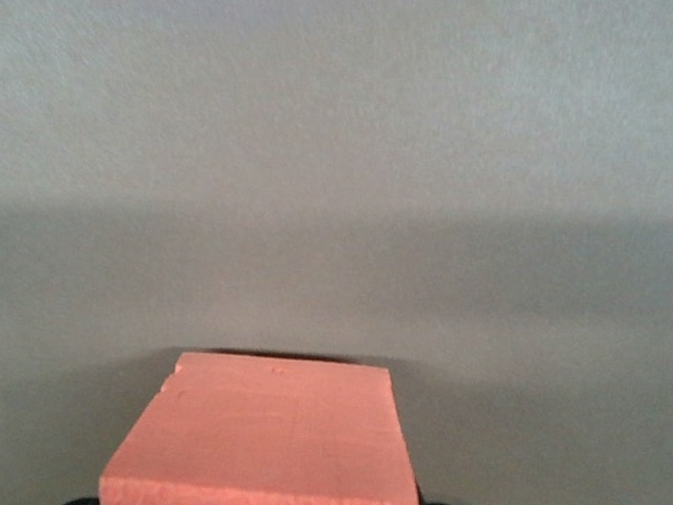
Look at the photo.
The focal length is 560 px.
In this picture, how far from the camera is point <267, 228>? approximately 16.2 cm
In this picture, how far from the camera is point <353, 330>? approximately 17.0 cm
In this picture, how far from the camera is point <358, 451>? approximately 11.4 cm
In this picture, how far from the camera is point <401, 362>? approximately 17.3 cm
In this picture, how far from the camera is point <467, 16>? approximately 15.6 cm
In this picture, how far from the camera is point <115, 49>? approximately 15.1 cm
